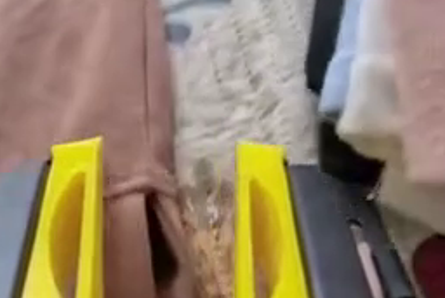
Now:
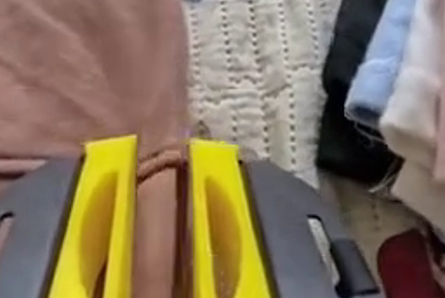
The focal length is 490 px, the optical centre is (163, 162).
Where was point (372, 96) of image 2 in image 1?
[336, 97]
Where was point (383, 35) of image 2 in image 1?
[346, 22]
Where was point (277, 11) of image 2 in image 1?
[262, 25]
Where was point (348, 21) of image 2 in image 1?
[321, 16]
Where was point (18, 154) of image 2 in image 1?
hidden
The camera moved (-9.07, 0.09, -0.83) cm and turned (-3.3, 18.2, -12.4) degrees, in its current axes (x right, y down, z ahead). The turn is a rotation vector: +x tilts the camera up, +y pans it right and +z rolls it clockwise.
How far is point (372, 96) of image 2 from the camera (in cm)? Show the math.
Match in image 1: (336, 97)
Lens distortion: too large to triangulate
Estimated depth ~ 23.2 cm
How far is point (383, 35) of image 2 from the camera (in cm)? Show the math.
Match in image 1: (346, 22)
Lens distortion: too large to triangulate
Estimated depth ~ 24.8 cm
